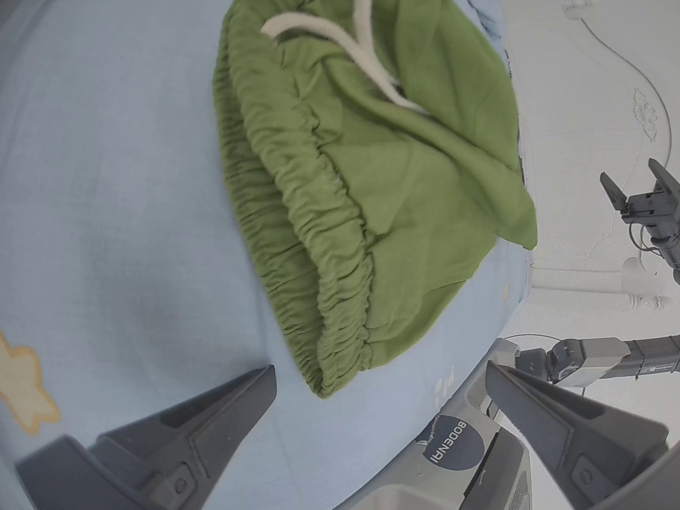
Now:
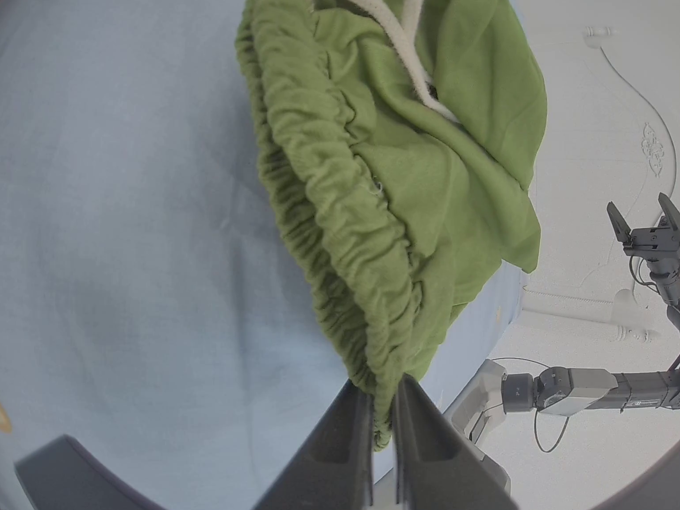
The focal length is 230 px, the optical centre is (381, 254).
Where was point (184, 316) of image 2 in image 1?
[223, 303]
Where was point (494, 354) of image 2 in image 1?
[506, 332]
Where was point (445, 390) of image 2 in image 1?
[456, 368]
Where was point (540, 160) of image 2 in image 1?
[534, 137]
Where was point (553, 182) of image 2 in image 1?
[549, 158]
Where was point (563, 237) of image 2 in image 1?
[565, 212]
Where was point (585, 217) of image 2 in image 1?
[585, 189]
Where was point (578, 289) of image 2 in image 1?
[586, 262]
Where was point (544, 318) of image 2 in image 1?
[555, 293]
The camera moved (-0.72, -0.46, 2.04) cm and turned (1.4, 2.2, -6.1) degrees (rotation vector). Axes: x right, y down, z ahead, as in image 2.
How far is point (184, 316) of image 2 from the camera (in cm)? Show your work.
Same point in image 1: (223, 303)
Lens distortion: too large to triangulate
Depth ≈ 5.4 cm
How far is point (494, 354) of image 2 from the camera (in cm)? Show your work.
Same point in image 1: (506, 332)
Lens distortion: too large to triangulate
Depth ≈ 53.3 cm
